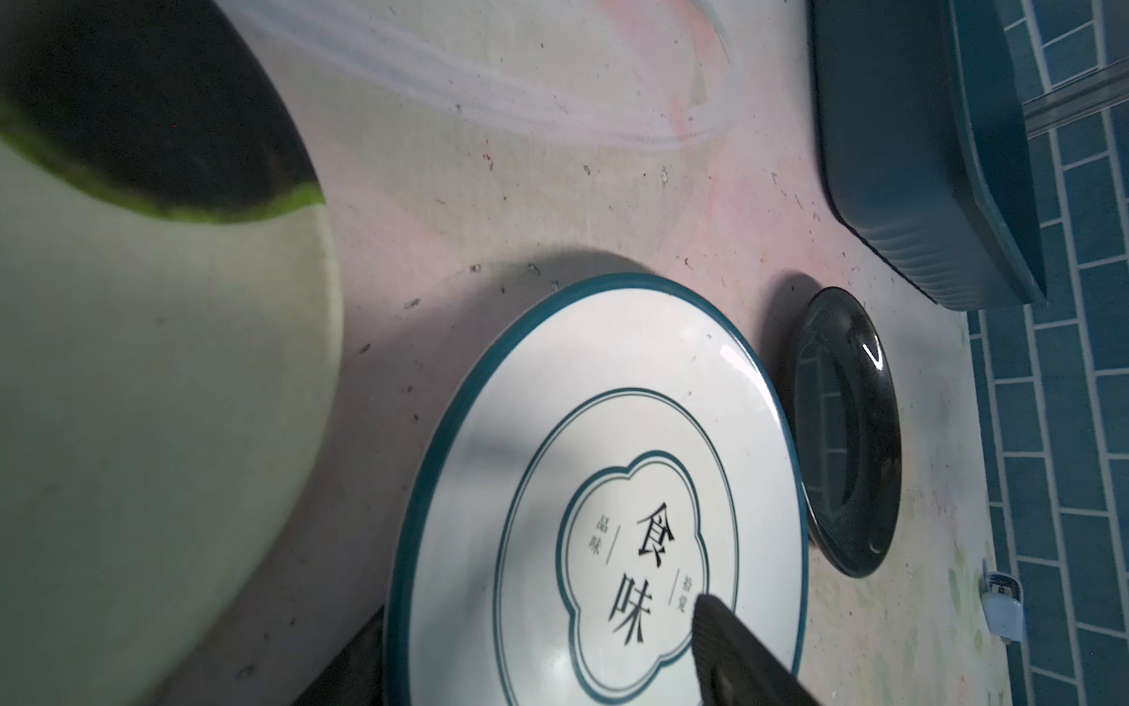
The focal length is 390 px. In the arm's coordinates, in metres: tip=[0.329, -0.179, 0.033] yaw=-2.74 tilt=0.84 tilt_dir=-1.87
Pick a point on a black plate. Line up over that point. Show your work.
Black plate: pixel (841, 405)
Where the gripper would land: (522, 602)
Gap right in the picture: about 0.228 m
Gap up in the picture: about 0.059 m
Picture right, in the arm's axes = (cos(yaw), sin(yaw)) = (cos(-2.74), sin(-2.74)) = (-0.920, -0.391)
Picture up, in the arm's axes = (-sin(yaw), cos(yaw)) = (0.391, -0.920)
Move = gap right * picture right + gap up * picture up = 0.228 * (-0.920, -0.391) + 0.059 * (0.391, -0.920) = (-0.187, -0.143) m
Goal = tip + move = (0.329, -0.179) + (-0.187, -0.143) = (0.142, -0.322) m
Length of the move = sqrt((-0.187)^2 + (-0.143)^2) = 0.235 m
Already lined up (within 0.02 m)? 0.235 >= 0.02, so no
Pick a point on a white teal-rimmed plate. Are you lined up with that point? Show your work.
White teal-rimmed plate: pixel (605, 493)
Where the gripper would land: (522, 602)
Gap right in the picture: about 0.033 m
Gap up in the picture: about 0.023 m
Picture right, in the arm's axes = (cos(yaw), sin(yaw)) = (cos(-2.74), sin(-2.74)) = (-0.920, -0.391)
Picture up, in the arm's axes = (-sin(yaw), cos(yaw)) = (0.391, -0.920)
Move = gap right * picture right + gap up * picture up = 0.033 * (-0.920, -0.391) + 0.023 * (0.391, -0.920) = (-0.021, -0.034) m
Goal = tip + move = (0.329, -0.179) + (-0.021, -0.034) = (0.308, -0.213) m
Length of the move = sqrt((-0.021)^2 + (-0.034)^2) = 0.040 m
Lined up (within 0.02 m)? 0.040 >= 0.02, so no
